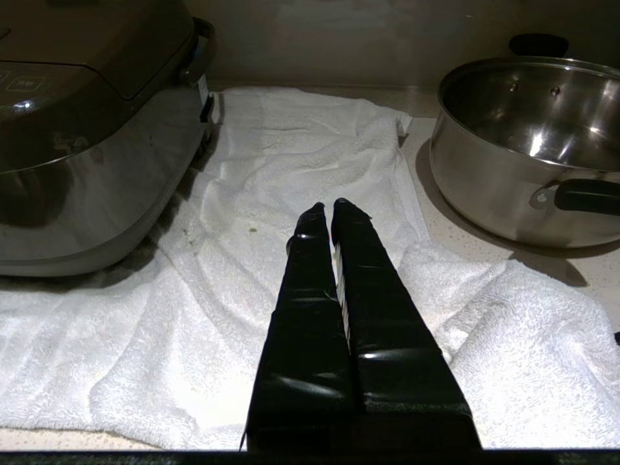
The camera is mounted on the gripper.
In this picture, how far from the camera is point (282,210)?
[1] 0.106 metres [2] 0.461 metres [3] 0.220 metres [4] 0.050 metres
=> 2
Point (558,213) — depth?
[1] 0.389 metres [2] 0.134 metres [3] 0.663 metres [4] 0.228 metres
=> 1
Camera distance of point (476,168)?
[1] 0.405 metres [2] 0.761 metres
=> 1
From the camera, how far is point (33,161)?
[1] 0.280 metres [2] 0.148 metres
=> 1
